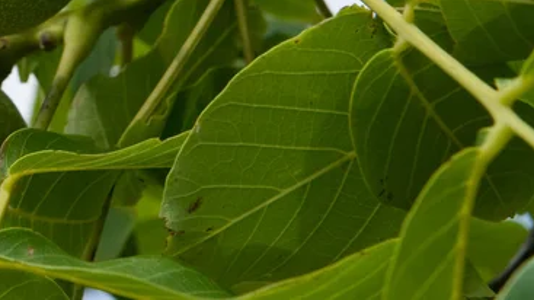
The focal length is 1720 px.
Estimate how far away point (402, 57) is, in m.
0.316
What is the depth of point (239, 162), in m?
0.321
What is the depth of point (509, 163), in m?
0.326
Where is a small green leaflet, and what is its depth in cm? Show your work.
Location: (278, 165)
Opposite edges: (223, 281), (354, 8)
Size in pixels = √((354 − 223)² + (281 − 8)²) = 303 px
True size ≈ 5.7 cm
Distance from the camera = focal length × true size ÷ size in pixels = 1720 × 5.7 ÷ 303 = 32.4 cm
